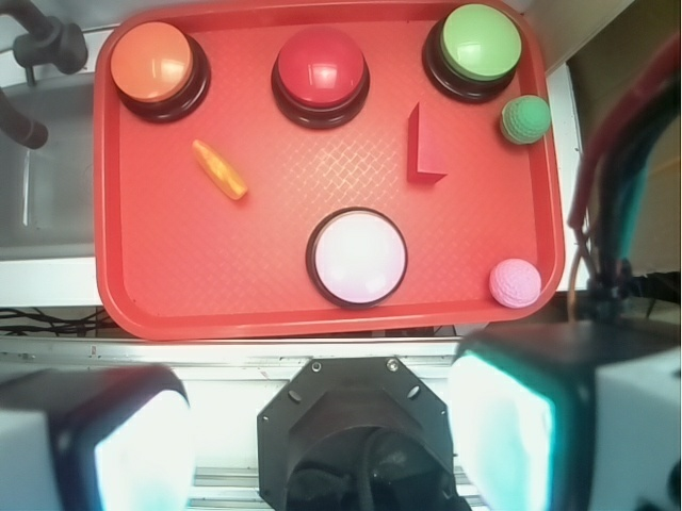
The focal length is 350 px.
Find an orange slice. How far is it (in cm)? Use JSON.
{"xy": [220, 169], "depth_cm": 30.2}
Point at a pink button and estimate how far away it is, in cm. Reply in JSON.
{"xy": [359, 258], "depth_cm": 28.8}
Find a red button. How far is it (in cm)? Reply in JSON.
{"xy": [320, 67], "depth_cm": 28.9}
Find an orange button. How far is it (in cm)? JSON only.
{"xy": [157, 61], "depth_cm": 29.3}
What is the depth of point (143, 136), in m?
0.320
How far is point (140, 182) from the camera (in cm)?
31.8
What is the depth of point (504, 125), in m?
0.314
